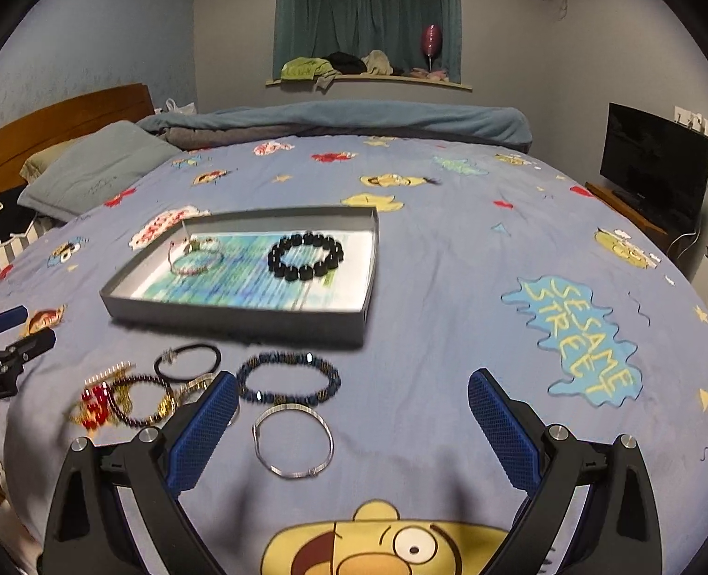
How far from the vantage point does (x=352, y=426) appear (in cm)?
15.7

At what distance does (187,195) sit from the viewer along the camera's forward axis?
0.56 m

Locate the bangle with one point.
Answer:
(292, 440)

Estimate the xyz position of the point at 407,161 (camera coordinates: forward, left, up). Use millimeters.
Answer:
(676, -137, 323)

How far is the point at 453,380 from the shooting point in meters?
0.18

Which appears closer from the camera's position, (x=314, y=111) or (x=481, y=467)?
(x=481, y=467)

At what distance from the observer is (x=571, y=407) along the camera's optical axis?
0.486 ft

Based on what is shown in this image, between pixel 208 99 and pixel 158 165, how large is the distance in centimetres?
156.2

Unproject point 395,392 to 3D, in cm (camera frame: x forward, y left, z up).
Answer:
(17.5, -2.7, -6.8)

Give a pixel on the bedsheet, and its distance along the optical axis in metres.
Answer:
[424, 316], 0.230 metres

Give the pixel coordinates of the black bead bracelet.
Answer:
(308, 258)

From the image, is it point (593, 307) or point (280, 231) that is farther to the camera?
point (280, 231)

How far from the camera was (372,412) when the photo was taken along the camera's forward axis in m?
0.17

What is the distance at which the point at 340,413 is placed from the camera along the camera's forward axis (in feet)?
0.54

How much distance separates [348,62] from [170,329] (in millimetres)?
2420

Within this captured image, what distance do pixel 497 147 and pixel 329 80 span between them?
150.3 centimetres

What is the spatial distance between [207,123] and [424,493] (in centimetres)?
141.4

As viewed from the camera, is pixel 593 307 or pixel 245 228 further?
pixel 245 228

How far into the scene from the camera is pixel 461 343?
0.20 m

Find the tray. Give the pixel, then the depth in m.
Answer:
[243, 311], 0.197 m

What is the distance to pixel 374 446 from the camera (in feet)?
0.48
